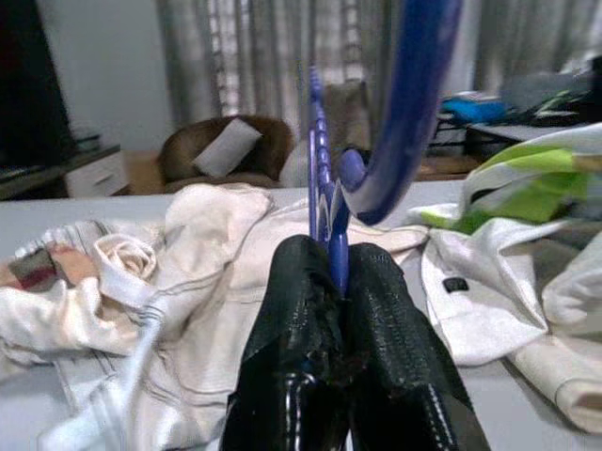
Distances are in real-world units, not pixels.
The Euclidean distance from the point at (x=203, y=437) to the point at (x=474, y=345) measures 20.9 cm.
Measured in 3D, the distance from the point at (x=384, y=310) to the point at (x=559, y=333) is 29.9 cm.
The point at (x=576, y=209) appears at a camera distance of 35.1 cm.
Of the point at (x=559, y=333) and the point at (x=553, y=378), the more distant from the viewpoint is the point at (x=559, y=333).
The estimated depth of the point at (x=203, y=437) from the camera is 24.8 cm.
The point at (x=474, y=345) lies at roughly 29.6 cm from the camera.
